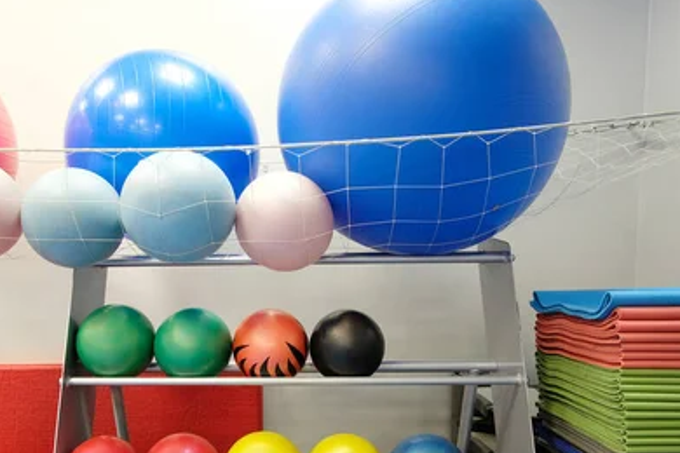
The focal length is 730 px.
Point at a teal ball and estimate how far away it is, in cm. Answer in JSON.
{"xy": [72, 218], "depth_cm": 156.4}
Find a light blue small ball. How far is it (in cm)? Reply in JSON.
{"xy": [178, 206], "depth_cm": 149.1}
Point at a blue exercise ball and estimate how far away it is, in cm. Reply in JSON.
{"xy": [159, 115], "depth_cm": 165.0}
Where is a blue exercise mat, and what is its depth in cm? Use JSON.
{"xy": [654, 297], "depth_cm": 151.6}
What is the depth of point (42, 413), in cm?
226.0
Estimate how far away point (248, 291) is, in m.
2.308
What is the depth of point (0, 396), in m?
2.259
